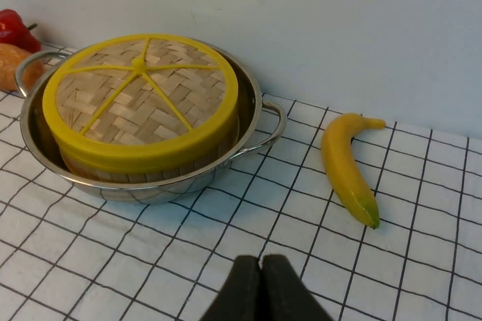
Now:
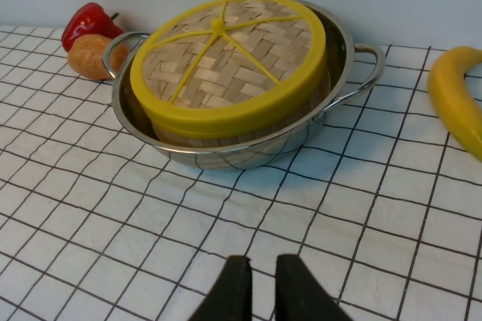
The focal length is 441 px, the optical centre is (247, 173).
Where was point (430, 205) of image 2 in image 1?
[310, 253]
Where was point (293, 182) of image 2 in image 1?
[194, 221]
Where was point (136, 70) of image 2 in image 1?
[49, 93]
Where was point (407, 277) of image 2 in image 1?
hidden
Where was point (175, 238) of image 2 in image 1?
[70, 269]
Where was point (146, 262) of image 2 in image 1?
[37, 291]
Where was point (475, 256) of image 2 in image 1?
[341, 304]
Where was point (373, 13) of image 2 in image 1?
[282, 71]
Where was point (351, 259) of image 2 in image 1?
hidden
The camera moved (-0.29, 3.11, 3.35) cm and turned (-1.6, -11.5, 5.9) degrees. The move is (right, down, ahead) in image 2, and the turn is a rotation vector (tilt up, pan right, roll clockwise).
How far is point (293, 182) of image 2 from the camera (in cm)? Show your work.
Match in image 1: (194, 221)
Lens distortion: small
Without the rotation = (194, 221) rotated by (1.6, 11.5, -5.9) degrees = (287, 209)
Disparity in y = 209 - 182 = 27 px
Pixels from centre = 209 - 173 = 36 px
Depth = (focal length * move down - pixels from centre * move ahead) / disparity = (441 * 3.11 - 36 * 3.35) / 27 = (1371.51 - 120.6) / 27 = 1250.91 / 27 = 46.3 cm
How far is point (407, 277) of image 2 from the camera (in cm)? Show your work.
Match in image 1: hidden, so can't triangulate
Estimated depth ≈ 37.4 cm
